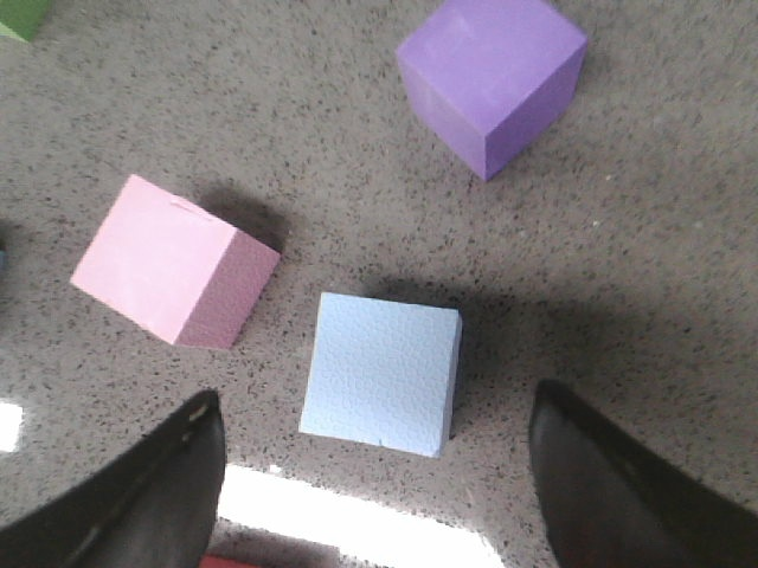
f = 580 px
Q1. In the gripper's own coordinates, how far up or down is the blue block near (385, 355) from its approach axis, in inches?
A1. Shift 1.8in down.

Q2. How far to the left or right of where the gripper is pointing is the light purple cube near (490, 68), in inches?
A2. 1.8in right, approximately.

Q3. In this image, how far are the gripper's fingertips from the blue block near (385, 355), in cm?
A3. Around 12.2cm to the blue block near (385, 355).

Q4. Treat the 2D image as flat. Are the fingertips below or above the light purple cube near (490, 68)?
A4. In the 2D image, the fingertips are below the light purple cube near (490, 68).

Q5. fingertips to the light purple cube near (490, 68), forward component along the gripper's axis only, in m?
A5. That'd be 0.173m.

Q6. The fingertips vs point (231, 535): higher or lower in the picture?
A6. In the picture, the fingertips appear higher than point (231, 535).

